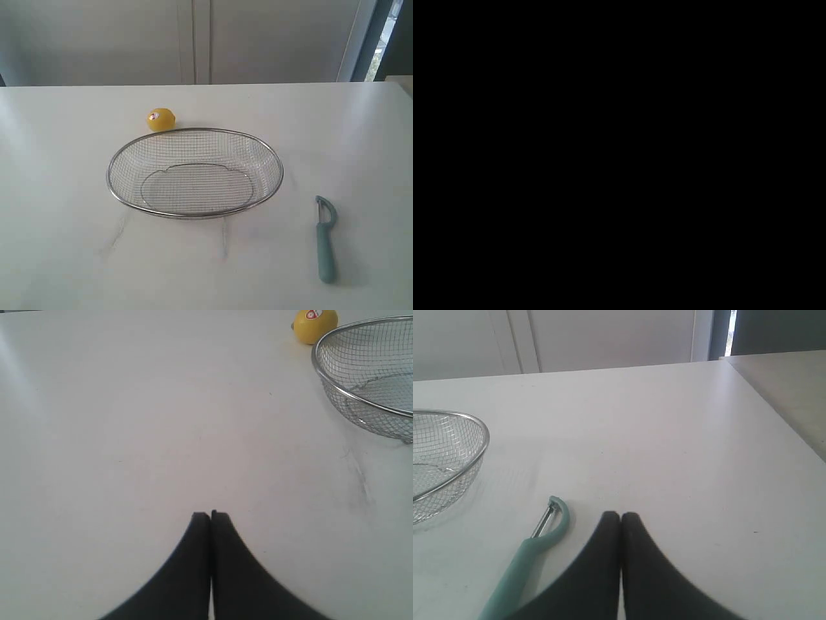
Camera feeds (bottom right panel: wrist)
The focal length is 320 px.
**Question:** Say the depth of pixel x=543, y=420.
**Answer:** 52.4 cm

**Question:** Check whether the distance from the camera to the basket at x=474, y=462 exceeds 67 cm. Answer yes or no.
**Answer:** No

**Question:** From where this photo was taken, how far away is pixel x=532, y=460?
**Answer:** 43.3 cm

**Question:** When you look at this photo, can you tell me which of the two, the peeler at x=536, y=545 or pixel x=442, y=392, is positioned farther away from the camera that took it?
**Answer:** Pixel x=442, y=392

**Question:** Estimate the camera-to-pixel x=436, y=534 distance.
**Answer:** 33.5 cm

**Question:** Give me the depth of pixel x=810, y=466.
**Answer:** 38.9 cm

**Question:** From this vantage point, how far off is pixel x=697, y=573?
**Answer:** 27.9 cm

